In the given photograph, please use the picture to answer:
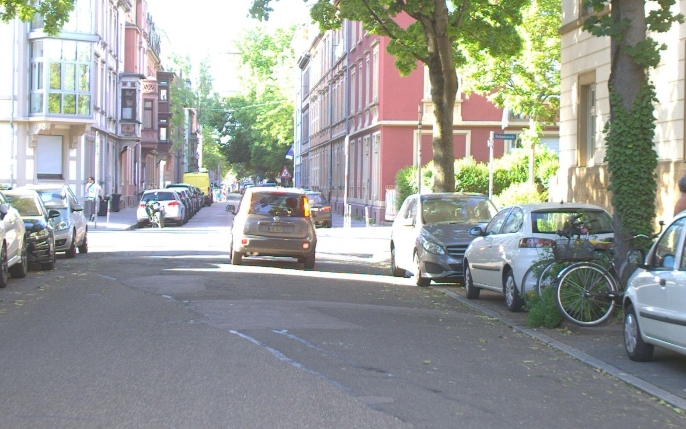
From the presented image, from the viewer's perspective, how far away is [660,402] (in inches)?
459

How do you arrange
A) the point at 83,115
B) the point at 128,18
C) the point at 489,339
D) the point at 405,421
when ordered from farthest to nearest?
1. the point at 128,18
2. the point at 83,115
3. the point at 489,339
4. the point at 405,421

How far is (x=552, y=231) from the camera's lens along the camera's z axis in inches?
773

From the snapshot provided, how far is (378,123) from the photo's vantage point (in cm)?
6505

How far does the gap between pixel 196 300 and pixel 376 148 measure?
158 ft

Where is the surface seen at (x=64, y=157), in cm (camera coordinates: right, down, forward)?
(-1136, -231, 6085)

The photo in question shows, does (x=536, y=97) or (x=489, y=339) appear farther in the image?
(x=536, y=97)

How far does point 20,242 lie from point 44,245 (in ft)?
13.0

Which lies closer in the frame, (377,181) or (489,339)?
(489,339)

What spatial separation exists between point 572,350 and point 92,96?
154 ft

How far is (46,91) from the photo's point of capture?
59404 millimetres

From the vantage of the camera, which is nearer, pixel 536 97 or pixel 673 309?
pixel 673 309

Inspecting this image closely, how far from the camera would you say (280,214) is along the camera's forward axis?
2817cm

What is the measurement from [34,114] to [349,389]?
50.2m

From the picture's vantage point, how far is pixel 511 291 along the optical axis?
20.4 metres

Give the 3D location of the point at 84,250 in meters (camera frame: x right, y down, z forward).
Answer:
(-5.47, 0.77, 31.61)

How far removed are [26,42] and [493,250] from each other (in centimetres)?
4173

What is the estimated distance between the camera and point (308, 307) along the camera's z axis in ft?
59.6

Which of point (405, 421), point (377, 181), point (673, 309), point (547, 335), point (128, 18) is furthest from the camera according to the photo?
point (128, 18)

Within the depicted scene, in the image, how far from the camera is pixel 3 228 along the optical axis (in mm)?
21300

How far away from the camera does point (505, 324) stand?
704 inches

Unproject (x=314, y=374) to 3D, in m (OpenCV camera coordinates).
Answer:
(-0.23, 1.27, 12.02)

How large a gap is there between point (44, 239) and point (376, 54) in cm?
4361
